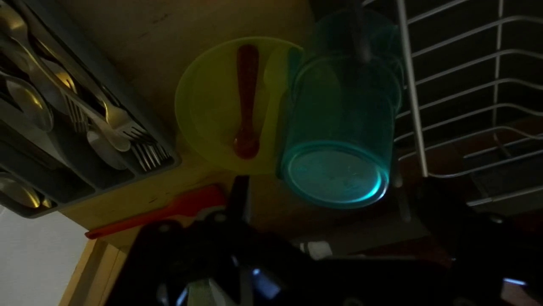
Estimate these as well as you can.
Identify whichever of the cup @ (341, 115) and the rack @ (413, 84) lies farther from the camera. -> Between the cup @ (341, 115) and the rack @ (413, 84), the one lying at greater depth is the rack.
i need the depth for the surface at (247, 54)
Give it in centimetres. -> The distance between the lens and the surface at (247, 54) is 31.0 cm.
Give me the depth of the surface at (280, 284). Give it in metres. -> In camera coordinates, the surface at (280, 284) has a depth of 0.081 m.
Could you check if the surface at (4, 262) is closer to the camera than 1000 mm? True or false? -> false
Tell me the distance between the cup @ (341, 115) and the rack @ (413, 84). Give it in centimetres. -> The straight-line distance between the cup @ (341, 115) and the rack @ (413, 84) is 7.3 cm.
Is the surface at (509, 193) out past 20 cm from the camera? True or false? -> true
